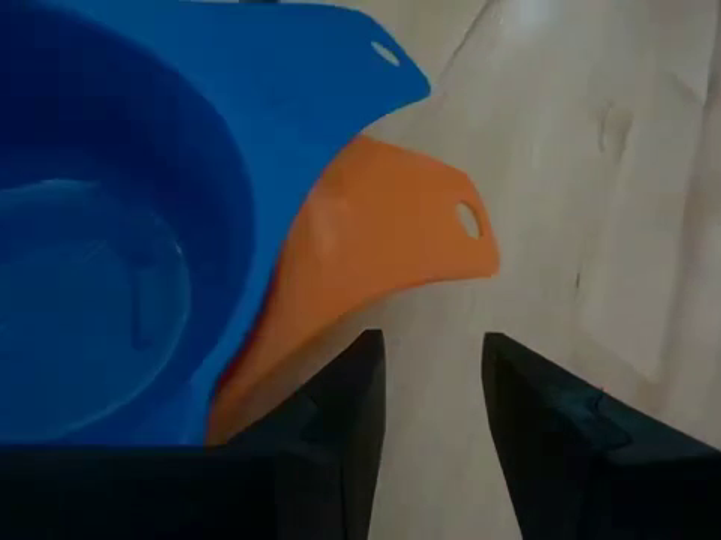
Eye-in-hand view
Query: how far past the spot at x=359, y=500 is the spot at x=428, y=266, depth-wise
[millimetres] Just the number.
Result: 29
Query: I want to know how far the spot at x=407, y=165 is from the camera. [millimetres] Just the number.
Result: 110
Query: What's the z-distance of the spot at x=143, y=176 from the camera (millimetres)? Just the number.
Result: 113
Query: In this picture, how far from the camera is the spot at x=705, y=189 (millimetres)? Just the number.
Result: 236
